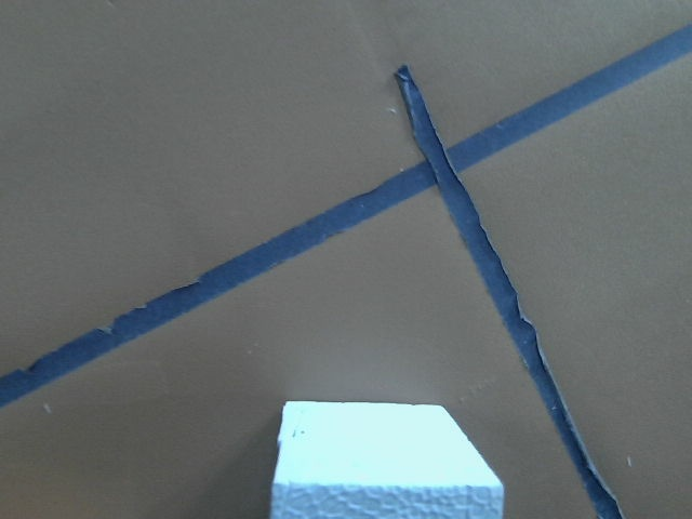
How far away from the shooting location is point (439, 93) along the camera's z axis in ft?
0.60

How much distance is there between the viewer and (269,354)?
0.603 ft

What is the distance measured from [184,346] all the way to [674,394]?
18.9cm

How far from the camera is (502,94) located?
18.5 cm

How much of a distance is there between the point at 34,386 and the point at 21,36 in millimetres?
122

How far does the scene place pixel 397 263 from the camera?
186 mm

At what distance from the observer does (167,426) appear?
0.599 ft

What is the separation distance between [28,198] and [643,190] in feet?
0.74

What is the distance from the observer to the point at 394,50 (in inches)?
7.14

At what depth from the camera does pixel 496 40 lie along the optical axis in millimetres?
184

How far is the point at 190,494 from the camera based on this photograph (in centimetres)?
18.5

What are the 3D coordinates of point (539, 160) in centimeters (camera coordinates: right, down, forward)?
(7.2, -3.8, 18.7)

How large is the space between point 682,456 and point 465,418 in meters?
0.09

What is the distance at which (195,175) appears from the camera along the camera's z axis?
0.586ft

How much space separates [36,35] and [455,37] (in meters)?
0.15

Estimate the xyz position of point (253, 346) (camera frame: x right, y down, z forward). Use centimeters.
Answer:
(-3.4, 3.1, 18.3)

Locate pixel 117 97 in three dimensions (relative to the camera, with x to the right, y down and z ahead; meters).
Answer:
(-0.080, -0.058, 0.175)

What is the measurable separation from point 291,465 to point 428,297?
8.0cm
